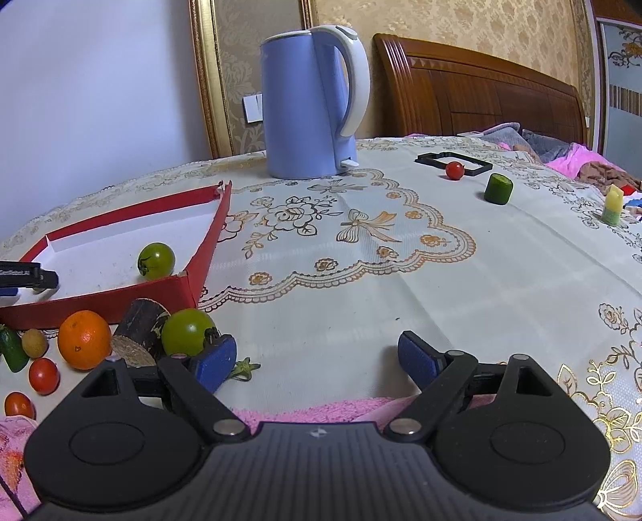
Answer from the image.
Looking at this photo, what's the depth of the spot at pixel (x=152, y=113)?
Maybe 78.3 cm.
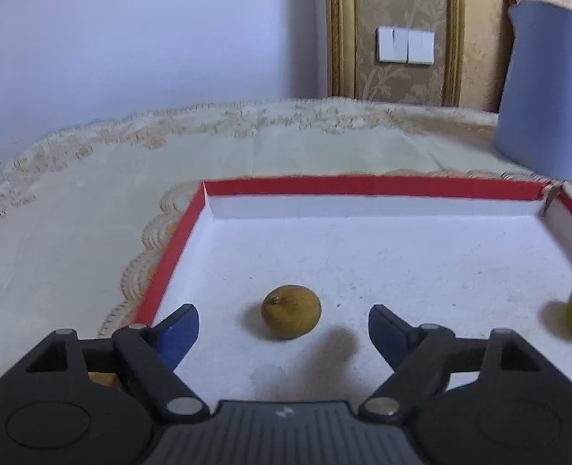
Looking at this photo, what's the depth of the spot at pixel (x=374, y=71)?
Maybe 75.6 cm.
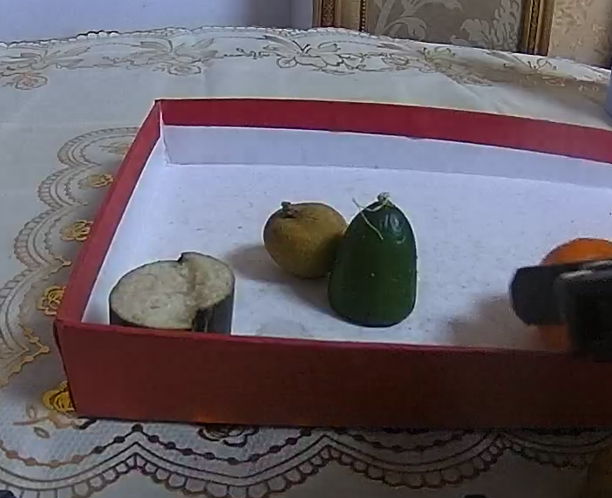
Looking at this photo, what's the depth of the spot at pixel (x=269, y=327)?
Maybe 20.7 cm.
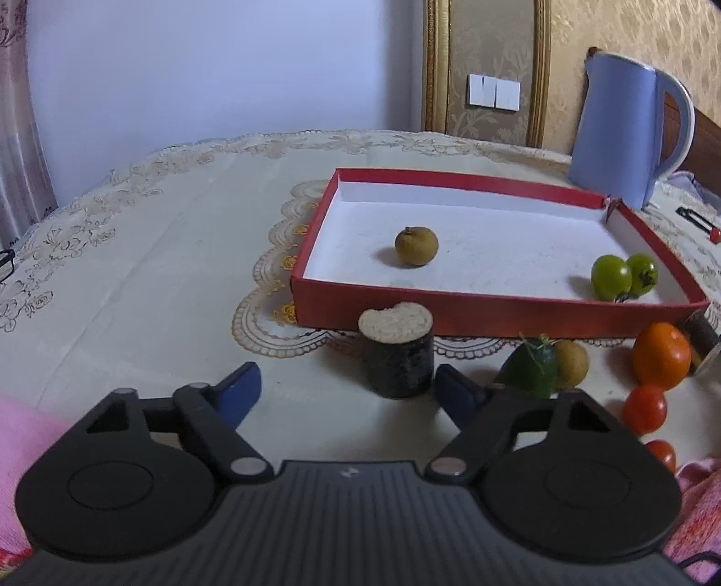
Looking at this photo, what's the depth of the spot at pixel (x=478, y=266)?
Maybe 23.7 cm.
